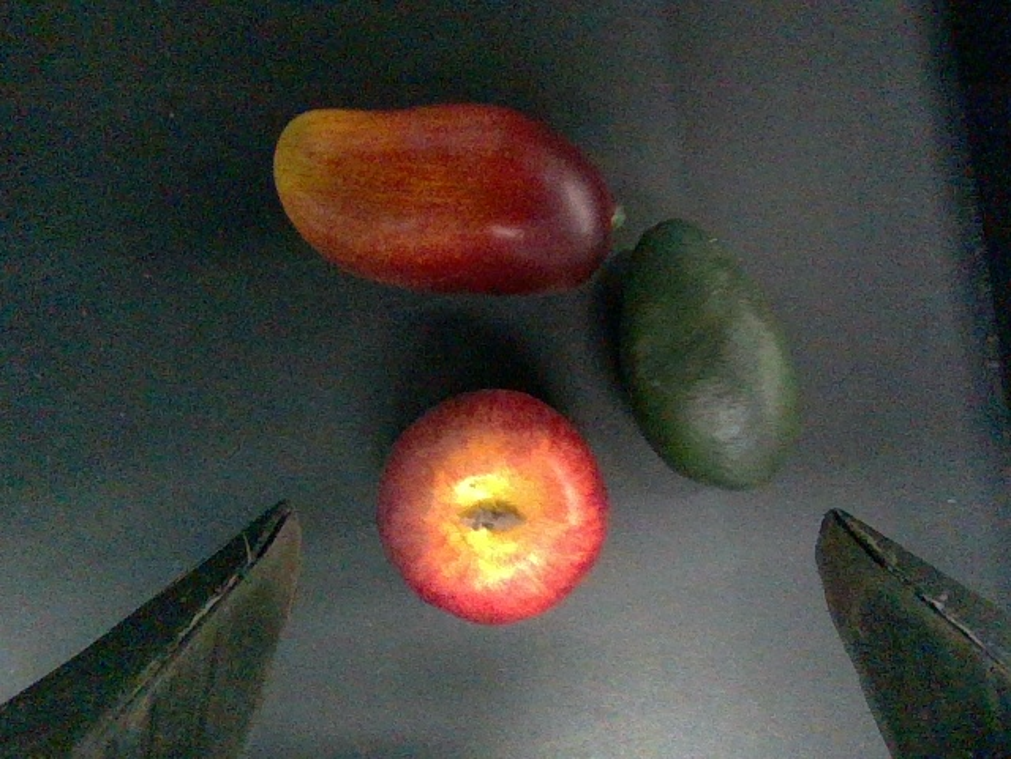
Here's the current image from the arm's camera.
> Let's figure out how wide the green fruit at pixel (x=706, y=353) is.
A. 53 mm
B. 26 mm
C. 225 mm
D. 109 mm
A. 53 mm
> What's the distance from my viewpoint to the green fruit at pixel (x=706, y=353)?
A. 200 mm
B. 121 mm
A. 200 mm
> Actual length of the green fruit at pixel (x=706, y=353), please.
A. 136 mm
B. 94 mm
B. 94 mm
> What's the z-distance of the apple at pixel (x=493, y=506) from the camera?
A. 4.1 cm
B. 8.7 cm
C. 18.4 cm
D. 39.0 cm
C. 18.4 cm
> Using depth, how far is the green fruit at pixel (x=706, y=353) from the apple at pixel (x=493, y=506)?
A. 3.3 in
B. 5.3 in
A. 3.3 in
